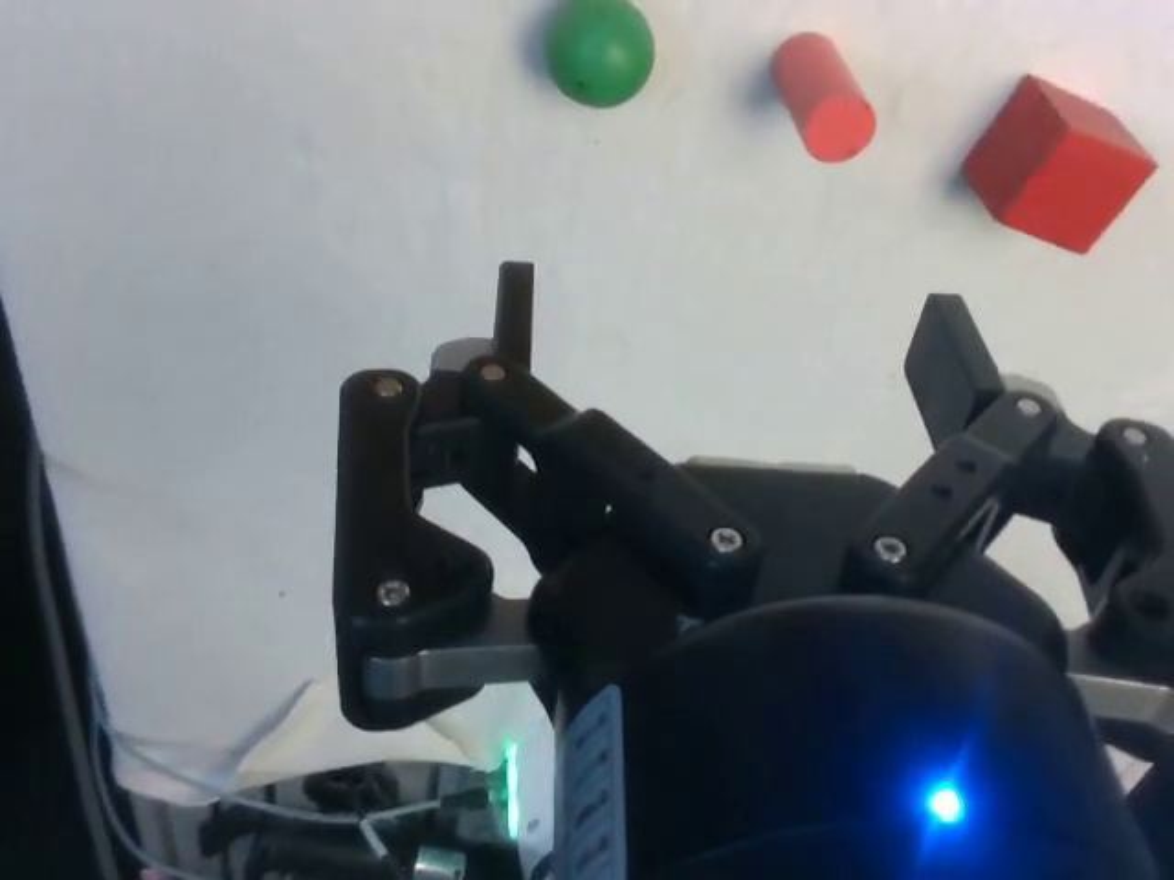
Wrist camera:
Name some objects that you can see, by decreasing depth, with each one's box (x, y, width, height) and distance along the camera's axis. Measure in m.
1. red cube: [963, 75, 194, 178]; 0.469 m
2. red cylinder: [772, 33, 105, 130]; 0.434 m
3. green ball: [545, 0, 110, 108]; 0.431 m

